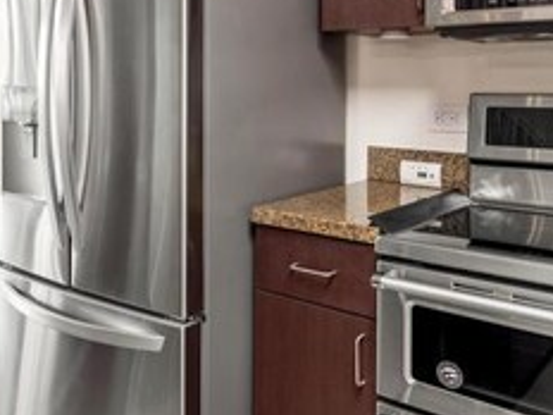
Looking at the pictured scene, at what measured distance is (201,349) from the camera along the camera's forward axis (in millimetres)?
1828

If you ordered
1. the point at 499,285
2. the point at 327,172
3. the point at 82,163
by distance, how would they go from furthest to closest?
the point at 327,172, the point at 82,163, the point at 499,285

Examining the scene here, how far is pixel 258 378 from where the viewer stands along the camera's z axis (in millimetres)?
1989

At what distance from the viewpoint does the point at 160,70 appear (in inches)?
66.3

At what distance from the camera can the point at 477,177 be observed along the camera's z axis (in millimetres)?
2057

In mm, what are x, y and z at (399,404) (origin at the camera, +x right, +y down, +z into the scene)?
(272, 443, 1747)

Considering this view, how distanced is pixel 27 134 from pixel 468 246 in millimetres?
1274

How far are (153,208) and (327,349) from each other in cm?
57

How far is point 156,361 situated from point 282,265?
1.36 feet

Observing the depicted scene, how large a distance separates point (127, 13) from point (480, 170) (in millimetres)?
1098

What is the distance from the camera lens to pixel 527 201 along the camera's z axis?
6.55 ft

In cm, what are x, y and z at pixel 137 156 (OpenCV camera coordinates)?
(-37, -14, 176)

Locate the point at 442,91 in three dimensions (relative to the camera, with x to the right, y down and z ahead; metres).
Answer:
(0.51, -0.38, 2.22)

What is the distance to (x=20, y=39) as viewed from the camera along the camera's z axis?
195cm

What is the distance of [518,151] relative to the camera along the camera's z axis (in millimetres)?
1995

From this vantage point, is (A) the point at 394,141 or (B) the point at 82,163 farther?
(A) the point at 394,141

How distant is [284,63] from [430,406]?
97 centimetres

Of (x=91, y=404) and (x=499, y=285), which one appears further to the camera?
(x=91, y=404)

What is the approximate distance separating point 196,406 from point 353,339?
0.44m

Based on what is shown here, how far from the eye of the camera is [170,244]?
1.76 m

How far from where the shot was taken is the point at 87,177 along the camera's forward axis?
1867 mm

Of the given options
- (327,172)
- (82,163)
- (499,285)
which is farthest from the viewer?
(327,172)
